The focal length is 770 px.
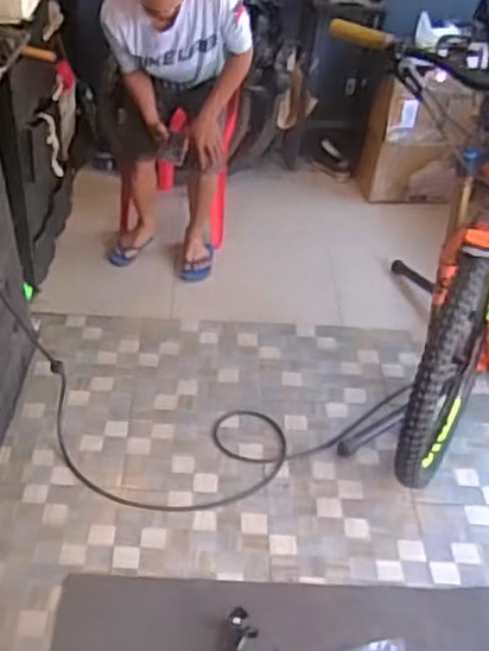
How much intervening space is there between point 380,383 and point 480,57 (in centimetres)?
99.0

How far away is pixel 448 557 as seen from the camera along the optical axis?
2.055 metres

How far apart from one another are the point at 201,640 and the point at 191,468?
23.08 inches

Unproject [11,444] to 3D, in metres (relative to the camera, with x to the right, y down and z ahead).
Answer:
(-0.712, 0.364, 2.283)

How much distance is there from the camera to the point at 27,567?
1968mm

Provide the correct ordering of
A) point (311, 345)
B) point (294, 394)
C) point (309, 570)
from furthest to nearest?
point (311, 345), point (294, 394), point (309, 570)

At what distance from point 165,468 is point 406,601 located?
2.502 feet

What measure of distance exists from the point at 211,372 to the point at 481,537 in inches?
37.98

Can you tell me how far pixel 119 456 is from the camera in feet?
7.368

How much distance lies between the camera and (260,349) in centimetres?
266.7

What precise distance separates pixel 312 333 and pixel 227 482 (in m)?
0.829

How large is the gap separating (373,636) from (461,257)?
92.9 cm

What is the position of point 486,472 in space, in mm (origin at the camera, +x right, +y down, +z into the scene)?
(692, 428, 2276)

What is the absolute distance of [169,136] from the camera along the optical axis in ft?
9.055

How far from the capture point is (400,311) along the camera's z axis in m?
2.897

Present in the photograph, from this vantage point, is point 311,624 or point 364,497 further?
point 364,497

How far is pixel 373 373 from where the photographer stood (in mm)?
2606

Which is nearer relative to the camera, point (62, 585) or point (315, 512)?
point (62, 585)

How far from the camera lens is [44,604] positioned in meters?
1.857

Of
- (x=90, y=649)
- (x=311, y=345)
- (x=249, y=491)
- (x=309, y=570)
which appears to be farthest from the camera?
(x=311, y=345)

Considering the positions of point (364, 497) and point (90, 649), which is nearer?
point (90, 649)

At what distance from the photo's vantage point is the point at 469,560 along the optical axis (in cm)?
206.2

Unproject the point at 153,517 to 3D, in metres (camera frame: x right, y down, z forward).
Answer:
(-0.249, 0.529, 2.074)
